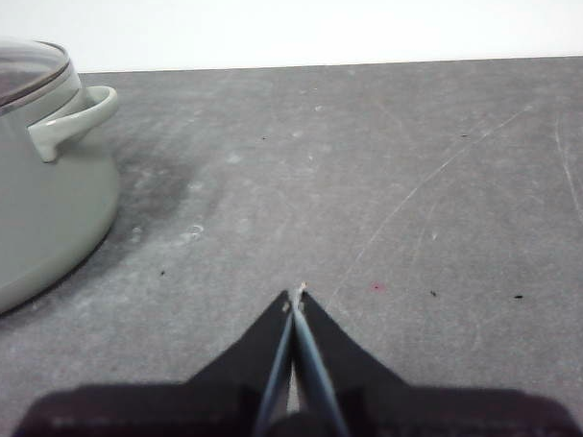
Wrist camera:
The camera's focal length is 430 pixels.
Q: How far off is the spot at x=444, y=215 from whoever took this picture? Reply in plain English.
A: 35.9 centimeters from the camera.
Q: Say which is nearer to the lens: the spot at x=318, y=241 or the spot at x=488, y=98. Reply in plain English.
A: That would be the spot at x=318, y=241.
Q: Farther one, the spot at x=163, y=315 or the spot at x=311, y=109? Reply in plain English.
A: The spot at x=311, y=109 is farther.
